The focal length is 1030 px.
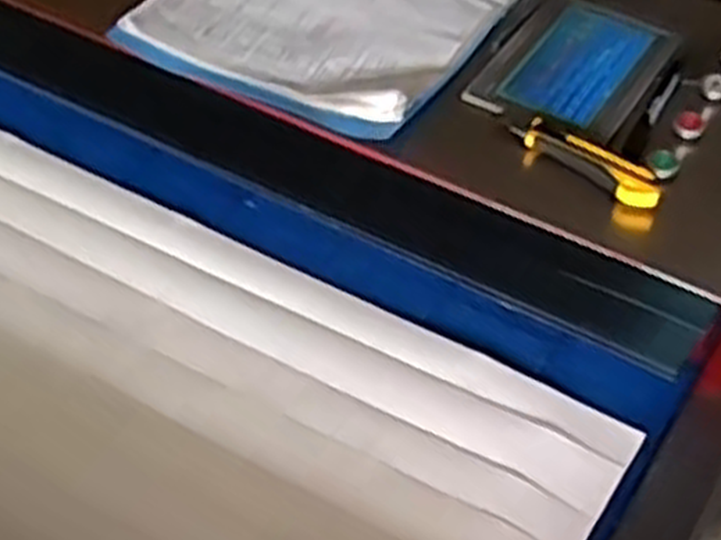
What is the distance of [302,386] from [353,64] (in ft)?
1.20

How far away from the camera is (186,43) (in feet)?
3.38

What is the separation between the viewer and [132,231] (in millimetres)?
875

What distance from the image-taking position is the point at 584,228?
0.84m

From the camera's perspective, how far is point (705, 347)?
0.76 metres

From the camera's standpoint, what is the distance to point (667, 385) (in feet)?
2.43

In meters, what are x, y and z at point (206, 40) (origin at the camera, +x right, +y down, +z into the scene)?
(-0.139, -0.213, 1.034)

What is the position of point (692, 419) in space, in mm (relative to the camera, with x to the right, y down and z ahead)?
(249, 111, 734)

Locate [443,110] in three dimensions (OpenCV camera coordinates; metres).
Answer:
(0.079, -0.141, 0.940)

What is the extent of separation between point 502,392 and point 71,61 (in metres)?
0.54

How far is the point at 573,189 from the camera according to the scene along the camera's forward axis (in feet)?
2.88

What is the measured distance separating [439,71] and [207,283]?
1.043 ft

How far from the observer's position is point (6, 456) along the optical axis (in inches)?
29.92

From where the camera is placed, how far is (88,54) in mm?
1030

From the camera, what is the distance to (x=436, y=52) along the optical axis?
3.312 ft
